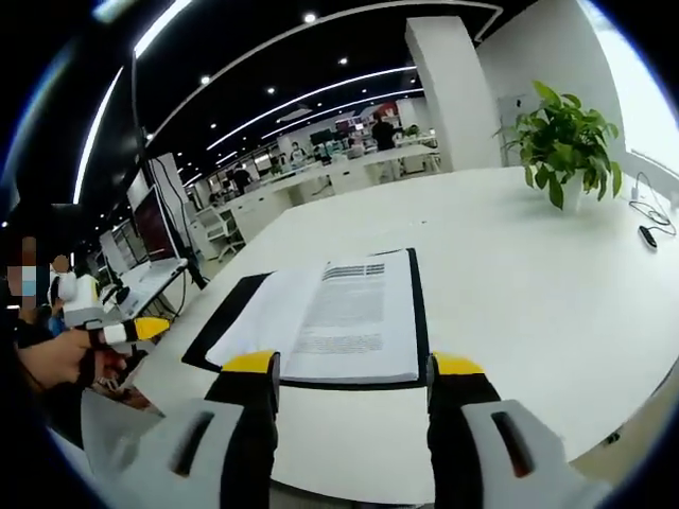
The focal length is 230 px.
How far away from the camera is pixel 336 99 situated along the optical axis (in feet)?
17.44

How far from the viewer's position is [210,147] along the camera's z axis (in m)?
4.66

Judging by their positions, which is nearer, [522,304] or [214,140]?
[522,304]

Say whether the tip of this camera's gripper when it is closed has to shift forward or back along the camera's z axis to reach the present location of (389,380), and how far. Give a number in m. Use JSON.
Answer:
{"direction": "forward", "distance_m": 0.109}

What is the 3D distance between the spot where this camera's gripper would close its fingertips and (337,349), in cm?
17.6

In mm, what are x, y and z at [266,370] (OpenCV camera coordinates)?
(-35, 48, 84)

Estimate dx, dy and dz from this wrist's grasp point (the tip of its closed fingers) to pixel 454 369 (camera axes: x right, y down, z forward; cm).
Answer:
(4.2, -1.4, -4.4)

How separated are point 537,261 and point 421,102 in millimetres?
7046

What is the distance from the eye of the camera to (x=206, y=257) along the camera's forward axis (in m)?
3.25

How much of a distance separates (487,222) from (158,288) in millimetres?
887

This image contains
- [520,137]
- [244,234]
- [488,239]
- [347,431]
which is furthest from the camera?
[244,234]

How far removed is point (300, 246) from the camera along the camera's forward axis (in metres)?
0.69

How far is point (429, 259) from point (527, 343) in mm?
259

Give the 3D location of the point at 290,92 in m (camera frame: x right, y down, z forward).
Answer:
(-1.341, -3.841, 3.963)

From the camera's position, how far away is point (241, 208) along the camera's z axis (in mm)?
2684

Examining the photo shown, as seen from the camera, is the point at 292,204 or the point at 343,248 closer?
the point at 343,248

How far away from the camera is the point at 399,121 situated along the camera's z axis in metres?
5.60

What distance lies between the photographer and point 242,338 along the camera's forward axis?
14.63 inches

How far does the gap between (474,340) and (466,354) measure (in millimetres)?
24

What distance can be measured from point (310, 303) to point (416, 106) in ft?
23.22

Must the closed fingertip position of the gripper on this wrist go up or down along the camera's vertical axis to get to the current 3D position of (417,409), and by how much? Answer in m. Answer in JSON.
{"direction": "down", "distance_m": 0.101}

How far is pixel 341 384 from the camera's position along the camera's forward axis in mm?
253

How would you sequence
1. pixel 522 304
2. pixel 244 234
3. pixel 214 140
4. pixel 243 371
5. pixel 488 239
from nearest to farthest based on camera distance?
pixel 243 371 < pixel 522 304 < pixel 488 239 < pixel 244 234 < pixel 214 140

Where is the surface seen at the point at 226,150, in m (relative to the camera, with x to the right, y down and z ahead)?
(-3.435, -3.098, 5.077)

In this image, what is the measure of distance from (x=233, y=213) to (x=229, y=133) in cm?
346.4

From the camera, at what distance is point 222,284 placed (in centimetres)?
62.7
